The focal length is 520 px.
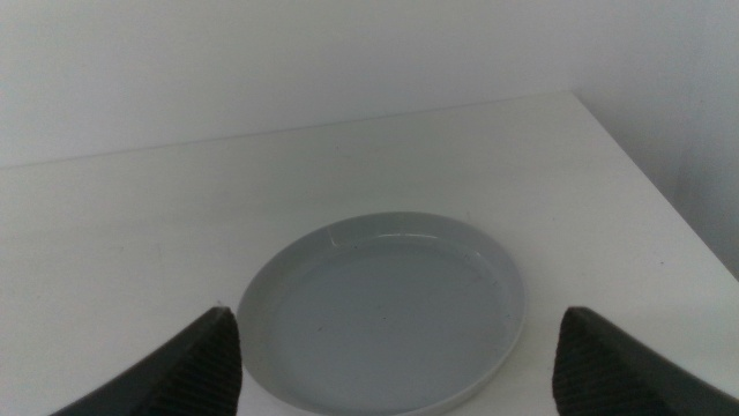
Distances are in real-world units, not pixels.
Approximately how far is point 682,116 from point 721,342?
42.8cm

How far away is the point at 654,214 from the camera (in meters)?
0.397

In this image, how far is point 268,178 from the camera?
0.536m

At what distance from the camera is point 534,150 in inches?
20.01

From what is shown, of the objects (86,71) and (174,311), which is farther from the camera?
(86,71)

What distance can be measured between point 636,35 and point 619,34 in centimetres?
1.9

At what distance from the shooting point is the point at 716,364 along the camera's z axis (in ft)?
0.911

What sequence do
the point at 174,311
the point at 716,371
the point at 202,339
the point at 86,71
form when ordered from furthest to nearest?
the point at 86,71
the point at 174,311
the point at 716,371
the point at 202,339

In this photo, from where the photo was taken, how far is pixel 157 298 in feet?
1.281

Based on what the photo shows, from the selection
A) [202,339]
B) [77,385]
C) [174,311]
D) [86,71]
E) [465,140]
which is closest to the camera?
[202,339]

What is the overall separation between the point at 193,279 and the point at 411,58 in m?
0.349

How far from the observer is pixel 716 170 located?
0.573m

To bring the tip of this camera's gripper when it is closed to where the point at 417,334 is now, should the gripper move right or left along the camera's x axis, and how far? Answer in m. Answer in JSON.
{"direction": "right", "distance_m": 0.027}

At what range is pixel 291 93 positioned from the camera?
61.4cm

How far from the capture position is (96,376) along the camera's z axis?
33.1cm

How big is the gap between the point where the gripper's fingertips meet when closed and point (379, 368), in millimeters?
195

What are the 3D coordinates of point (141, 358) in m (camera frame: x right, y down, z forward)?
(-0.143, 0.096, 0.340)

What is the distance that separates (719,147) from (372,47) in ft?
1.290

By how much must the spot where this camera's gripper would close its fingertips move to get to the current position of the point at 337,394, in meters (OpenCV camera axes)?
(-0.021, 0.071, 0.173)

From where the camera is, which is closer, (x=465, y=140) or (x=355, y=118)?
(x=465, y=140)

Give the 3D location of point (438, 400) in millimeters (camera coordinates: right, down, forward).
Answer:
(41, 102, 280)

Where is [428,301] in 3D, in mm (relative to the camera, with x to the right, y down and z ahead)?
(44, 60, 345)

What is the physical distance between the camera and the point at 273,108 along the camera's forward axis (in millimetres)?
623

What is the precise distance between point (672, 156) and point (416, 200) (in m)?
0.394

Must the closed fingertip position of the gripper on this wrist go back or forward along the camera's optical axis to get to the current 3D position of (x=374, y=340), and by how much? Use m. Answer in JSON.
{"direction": "forward", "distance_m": 0.204}

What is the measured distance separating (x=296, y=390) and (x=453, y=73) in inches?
16.81

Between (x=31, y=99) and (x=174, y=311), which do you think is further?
(x=31, y=99)
